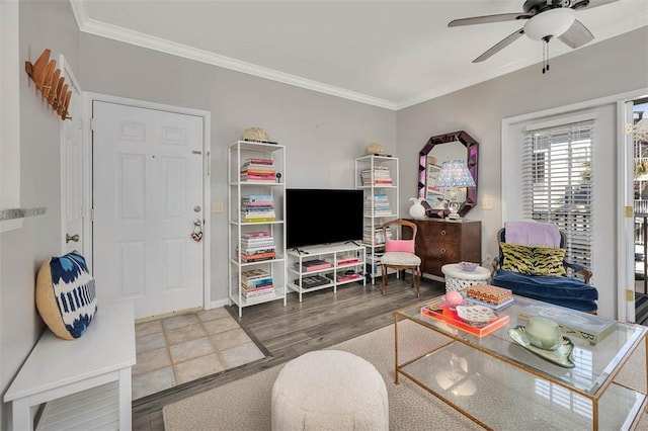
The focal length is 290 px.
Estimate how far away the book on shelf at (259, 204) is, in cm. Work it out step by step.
Edge pixels: (241, 204), (274, 205)
Real size ≈ 34.8 cm
Apparent size = √((274 − 241)² + (205 − 204)²) = 33 px
Distance = focal length × real size / apparent size = 290 × 34.8 / 33 = 305.8 cm
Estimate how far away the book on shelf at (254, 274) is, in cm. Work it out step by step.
Edge pixels: (241, 276), (268, 271)
Real size ≈ 28.6 cm
Apparent size = √((268 − 241)² + (276 − 271)²) = 27 px
Distance = focal length × real size / apparent size = 290 × 28.6 / 27 = 307.2 cm
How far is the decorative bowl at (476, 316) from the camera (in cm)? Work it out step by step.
Edge pixels: (457, 315), (497, 315)
Real size ≈ 23.5 cm
Apparent size = 497 − 457 = 40 px
Distance = focal length × real size / apparent size = 290 × 23.5 / 40 = 170.4 cm
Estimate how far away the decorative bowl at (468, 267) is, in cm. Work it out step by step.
Edge pixels: (459, 263), (478, 267)
Real size ≈ 19.4 cm
Apparent size = √((478 − 459)² + (267 − 263)²) = 19 px
Distance = focal length × real size / apparent size = 290 × 19.4 / 19 = 296.1 cm
